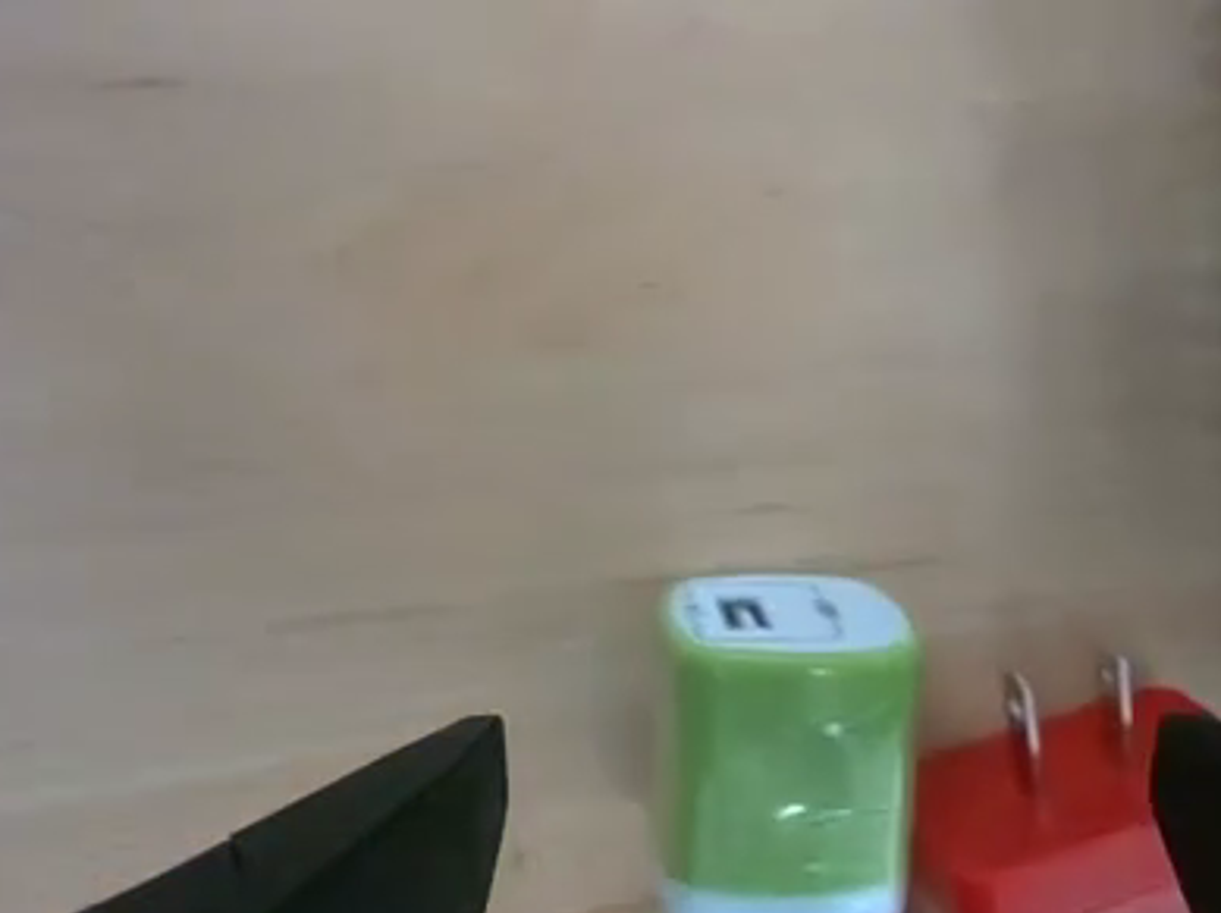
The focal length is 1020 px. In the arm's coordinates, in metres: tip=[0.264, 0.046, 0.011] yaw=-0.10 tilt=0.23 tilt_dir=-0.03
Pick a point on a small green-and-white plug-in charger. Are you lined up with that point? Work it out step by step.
Small green-and-white plug-in charger: at (789, 751)
Where the gripper would land: (840, 751)
Gap right in the image ≈ -0.006 m
Gap up in the image ≈ 0.003 m
Image right, in the arm's axes = (cos(yaw), sin(yaw)) = (cos(-0.10), sin(-0.10)) = (0.995, -0.100)
Image up, in the arm's axes = (-sin(yaw), cos(yaw)) = (0.100, 0.995)
Move = gap right × image right + gap up × image up = -0.006 × (0.995, -0.100) + 0.003 × (0.100, 0.995) = (-0.006, 0.004) m
New position = tip + move = (0.264, 0.046) + (-0.006, 0.004) = (0.258, 0.050) m
Length of the move = √((-0.006)² + 0.004²) = 0.007 m
Lined up (within 0.02 m)? 0.007 < 0.02, so yes
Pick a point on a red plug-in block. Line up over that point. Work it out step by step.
Red plug-in block: at (1087, 911)
Where the gripper would land: (840, 751)
Gap right in the image ≈ 0.032 m
Gap up in the image ≈ -0.025 m
Image right, in the arm's axes = (cos(yaw), sin(yaw)) = (cos(-0.10), sin(-0.10)) = (0.995, -0.100)
Image up, in the arm's axes = (-sin(yaw), cos(yaw)) = (0.100, 0.995)
Move = gap right × image right + gap up × image up = 0.032 × (0.995, -0.100) + (-0.025) × (0.100, 0.995) = (0.029, -0.028) m
New position = tip + move = (0.264, 0.046) + (0.029, -0.028) = (0.293, 0.018) m
Length of the move = √(0.029² + (-0.028)²) = 0.040 m
Lined up already (within 0.02 m)? 0.040 ≥ 0.02, so no
